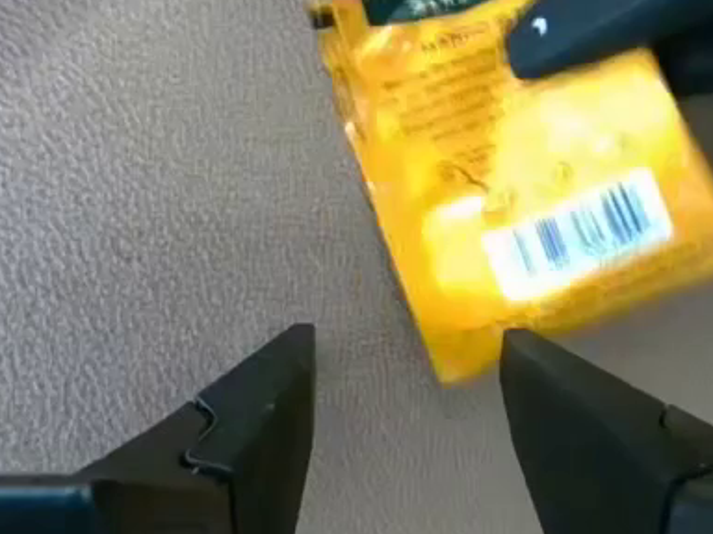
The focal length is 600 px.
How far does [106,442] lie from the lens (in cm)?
10.5

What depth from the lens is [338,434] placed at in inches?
4.68

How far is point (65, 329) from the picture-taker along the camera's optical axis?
0.334 ft

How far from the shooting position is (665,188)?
0.342 feet

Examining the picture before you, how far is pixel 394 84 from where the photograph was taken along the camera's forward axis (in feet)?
0.360

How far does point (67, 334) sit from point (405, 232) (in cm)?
6.1

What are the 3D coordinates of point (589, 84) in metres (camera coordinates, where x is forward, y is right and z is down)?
(0.104, 0.041, -0.032)

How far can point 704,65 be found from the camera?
0.362 feet

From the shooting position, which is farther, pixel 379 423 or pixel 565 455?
pixel 379 423

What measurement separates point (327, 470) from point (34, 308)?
0.199ft

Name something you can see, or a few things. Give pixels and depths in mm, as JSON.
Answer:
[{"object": "yellow sachet", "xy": [539, 219], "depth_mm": 107}]

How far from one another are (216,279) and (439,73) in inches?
2.17

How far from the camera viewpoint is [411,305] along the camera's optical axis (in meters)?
0.112

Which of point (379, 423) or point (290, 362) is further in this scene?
point (379, 423)

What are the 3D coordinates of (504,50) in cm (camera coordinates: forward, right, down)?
(10.7, 2.7, -3.9)

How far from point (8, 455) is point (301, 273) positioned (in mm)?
58

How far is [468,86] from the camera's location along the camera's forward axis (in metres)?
0.107
